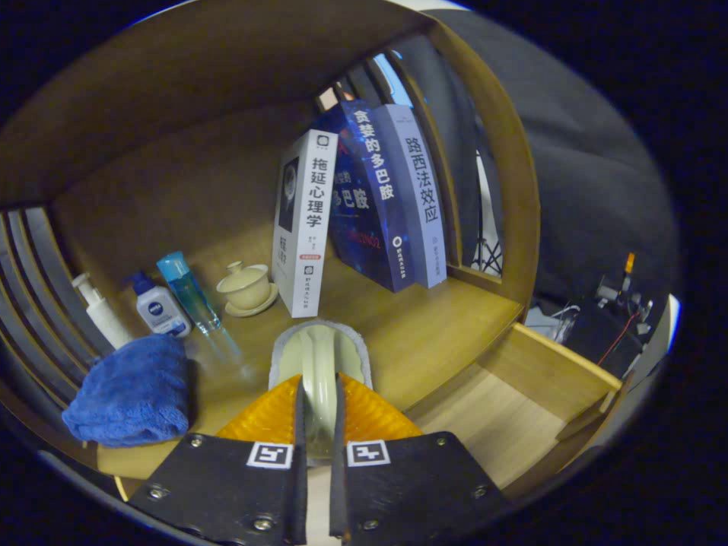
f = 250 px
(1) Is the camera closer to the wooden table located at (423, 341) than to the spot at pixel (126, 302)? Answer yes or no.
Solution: yes
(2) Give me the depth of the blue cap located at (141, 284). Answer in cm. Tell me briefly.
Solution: 24.2 centimetres or so.
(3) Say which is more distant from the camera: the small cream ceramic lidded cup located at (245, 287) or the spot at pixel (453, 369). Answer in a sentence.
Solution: I think the small cream ceramic lidded cup located at (245, 287).
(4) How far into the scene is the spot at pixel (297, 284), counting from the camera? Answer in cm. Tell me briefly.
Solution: Depth: 27.5 centimetres.
